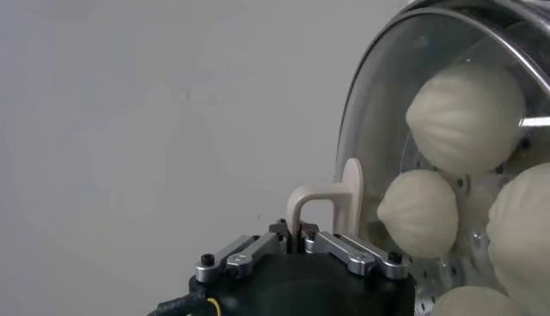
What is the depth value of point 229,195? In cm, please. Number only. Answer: 53.1
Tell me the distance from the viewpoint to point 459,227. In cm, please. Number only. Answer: 22.0
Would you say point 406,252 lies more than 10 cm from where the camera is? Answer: yes
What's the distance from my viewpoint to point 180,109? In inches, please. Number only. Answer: 20.0
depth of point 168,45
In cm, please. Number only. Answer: 50.0
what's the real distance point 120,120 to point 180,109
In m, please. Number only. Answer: 0.107
